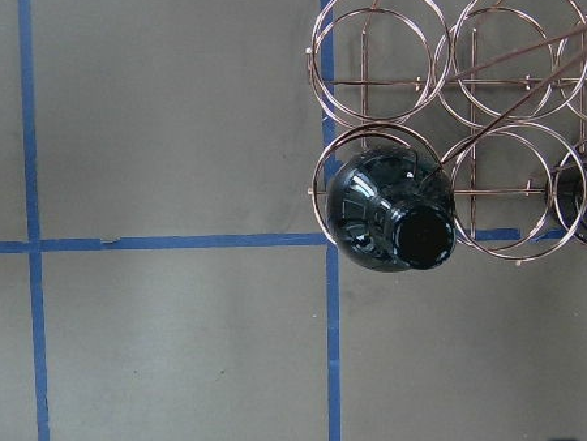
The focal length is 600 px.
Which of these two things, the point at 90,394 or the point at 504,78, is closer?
the point at 504,78

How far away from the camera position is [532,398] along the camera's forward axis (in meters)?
0.489

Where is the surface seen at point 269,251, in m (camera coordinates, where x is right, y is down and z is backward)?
(-0.020, 0.025, -0.494)

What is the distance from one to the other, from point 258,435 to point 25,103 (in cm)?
33.2

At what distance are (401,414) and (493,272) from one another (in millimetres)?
140

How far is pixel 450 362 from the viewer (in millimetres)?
491

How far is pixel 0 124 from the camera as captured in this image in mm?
498

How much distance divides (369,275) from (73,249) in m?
0.244

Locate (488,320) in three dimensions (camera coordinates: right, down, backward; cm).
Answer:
(16.0, 8.2, -48.8)

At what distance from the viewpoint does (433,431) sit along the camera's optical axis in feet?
1.623

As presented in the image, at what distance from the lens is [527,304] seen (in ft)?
1.593

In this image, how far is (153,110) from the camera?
1.613ft

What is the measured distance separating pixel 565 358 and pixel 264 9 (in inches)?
14.73

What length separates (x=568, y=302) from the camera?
48.4 centimetres

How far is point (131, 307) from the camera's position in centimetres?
50.2

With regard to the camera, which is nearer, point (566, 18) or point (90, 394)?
point (566, 18)

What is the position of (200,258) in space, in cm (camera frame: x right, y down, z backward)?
(-7.6, 3.2, -49.7)

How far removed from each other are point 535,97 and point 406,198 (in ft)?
0.821

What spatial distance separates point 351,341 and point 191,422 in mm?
150

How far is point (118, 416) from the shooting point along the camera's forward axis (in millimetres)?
507
